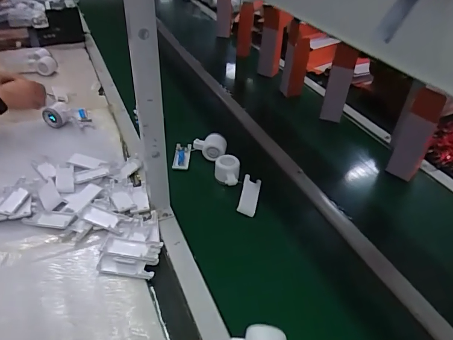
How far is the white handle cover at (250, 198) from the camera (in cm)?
80.1
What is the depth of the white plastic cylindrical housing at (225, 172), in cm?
84.8
